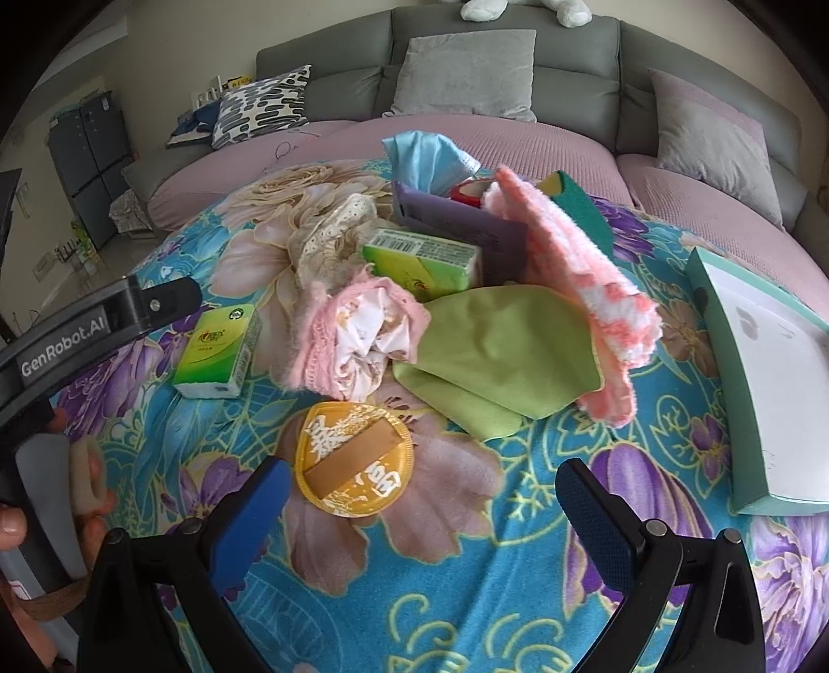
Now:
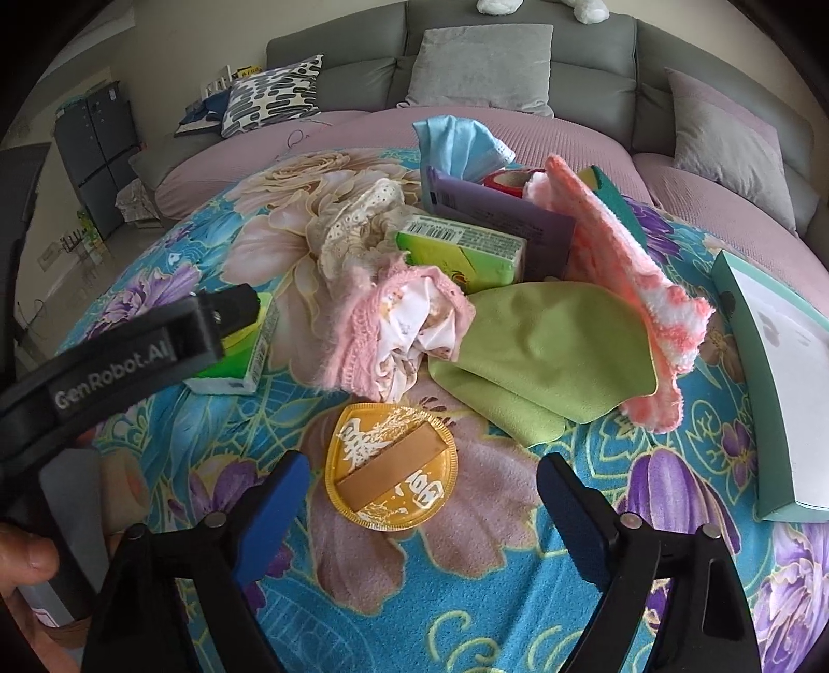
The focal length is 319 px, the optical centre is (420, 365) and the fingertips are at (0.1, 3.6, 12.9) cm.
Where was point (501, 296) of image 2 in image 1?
[457, 301]
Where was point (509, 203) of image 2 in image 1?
[466, 213]
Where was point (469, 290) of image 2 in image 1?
[430, 296]
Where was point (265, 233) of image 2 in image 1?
[250, 247]
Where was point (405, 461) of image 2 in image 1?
[364, 453]
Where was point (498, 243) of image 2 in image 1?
[453, 252]
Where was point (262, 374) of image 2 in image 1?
[245, 379]
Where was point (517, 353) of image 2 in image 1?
[475, 354]
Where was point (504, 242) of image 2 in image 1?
[459, 250]
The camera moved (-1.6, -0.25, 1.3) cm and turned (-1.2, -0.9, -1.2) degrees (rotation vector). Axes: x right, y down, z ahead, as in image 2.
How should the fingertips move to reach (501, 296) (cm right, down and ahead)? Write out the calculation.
Match in image 1: (457, 301)
Lens distortion: small
With the camera's turn undone = (457, 301) rotated by (1.2, 0.9, 1.2) degrees = (464, 295)
Disparity in x = 464 − 501 = -37 px
Pixels from centre = 464 − 420 = 44 px
Depth = (focal length × move right − pixels from centre × move ahead) / disparity = (319 × (-1.6) − 44 × 1.3) / (-37) = (-510.4 − 57.2) / (-37) = -567.6 / (-37) = 15.3 cm
Right of the camera ≈ 4.0 cm
Down from the camera ≈ -3.5 cm
From the fingertips = (right, down, depth) − fingertips = (4.0, -3.5, 15.3) − (0.1, 3.6, 12.9) = (3.9, -7.1, 2.4) cm
Between the fingers? no
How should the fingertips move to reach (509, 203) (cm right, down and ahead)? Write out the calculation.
Match in image 1: (466, 213)
Lens distortion: too large to triangulate
Depth by eye ≈ 14.5 cm
Right of the camera ≈ 4.6 cm
Down from the camera ≈ -8.4 cm
From the fingertips = (right, down, depth) − fingertips = (4.6, -8.4, 14.5) − (0.1, 3.6, 12.9) = (4.5, -12.0, 1.6) cm
Between the fingers? no
